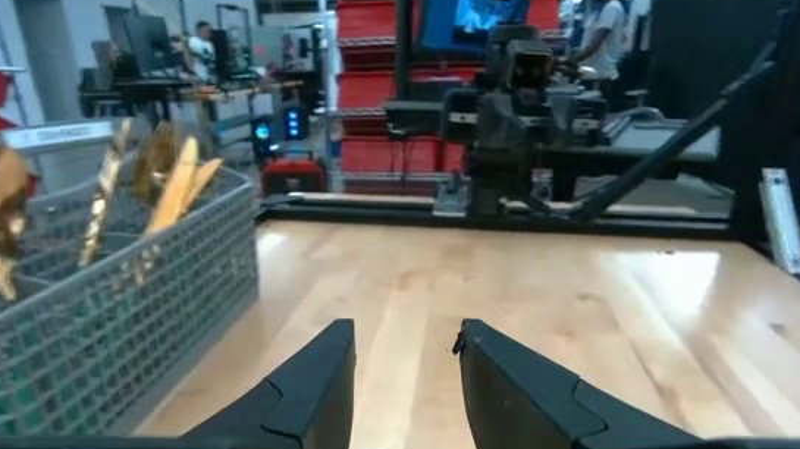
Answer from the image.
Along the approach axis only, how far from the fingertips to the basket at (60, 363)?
13.3 centimetres

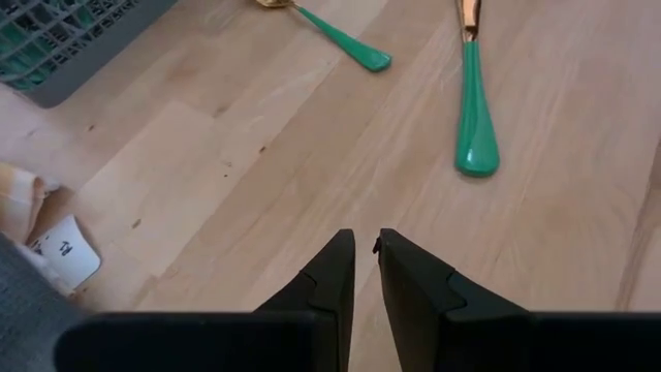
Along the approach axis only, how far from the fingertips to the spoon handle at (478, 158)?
7.7 centimetres

